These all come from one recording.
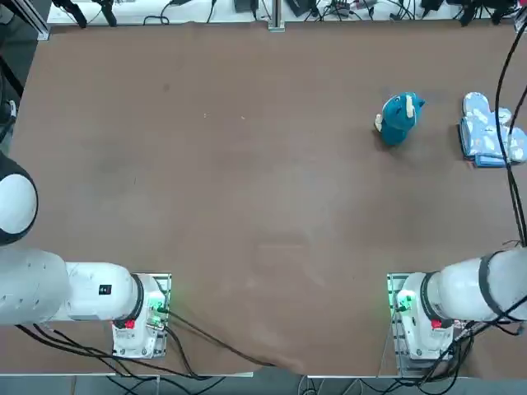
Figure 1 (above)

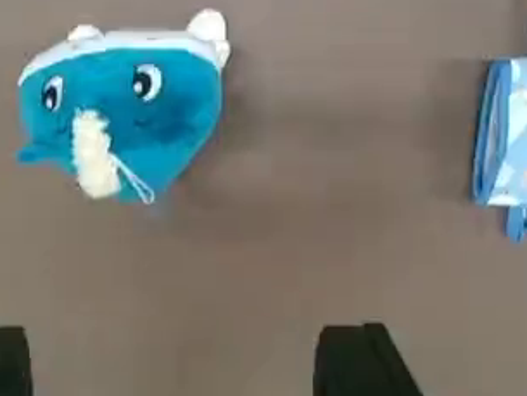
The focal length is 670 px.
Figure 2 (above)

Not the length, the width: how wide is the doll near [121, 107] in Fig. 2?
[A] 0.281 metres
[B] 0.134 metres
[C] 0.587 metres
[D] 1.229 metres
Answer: [B]
